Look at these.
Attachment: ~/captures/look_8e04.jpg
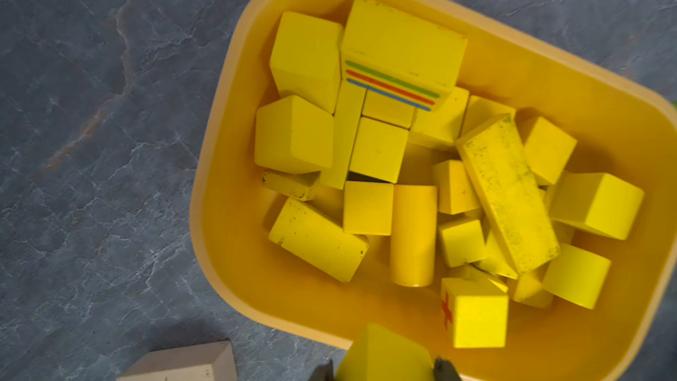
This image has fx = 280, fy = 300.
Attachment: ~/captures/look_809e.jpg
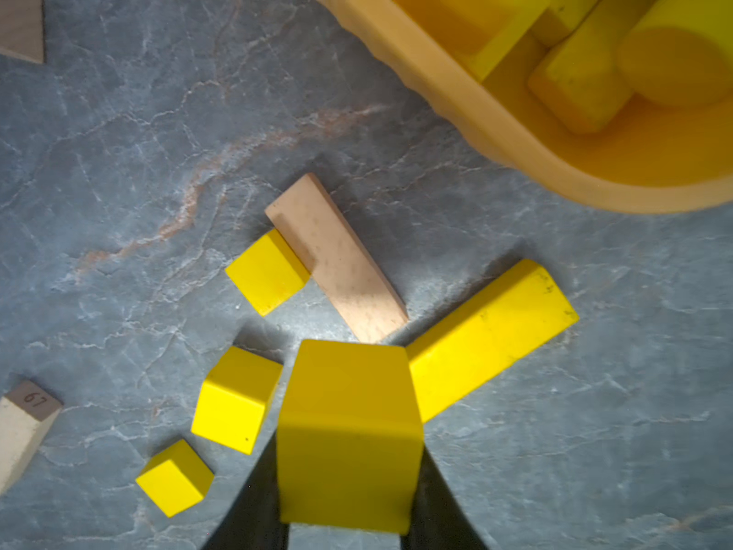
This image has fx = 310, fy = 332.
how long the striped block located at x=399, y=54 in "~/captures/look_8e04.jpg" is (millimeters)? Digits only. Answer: 57
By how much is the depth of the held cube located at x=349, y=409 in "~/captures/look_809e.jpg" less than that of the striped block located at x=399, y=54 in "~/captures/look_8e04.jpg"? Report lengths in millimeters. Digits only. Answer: 66
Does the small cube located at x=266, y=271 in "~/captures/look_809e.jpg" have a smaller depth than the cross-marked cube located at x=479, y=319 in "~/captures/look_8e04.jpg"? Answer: yes
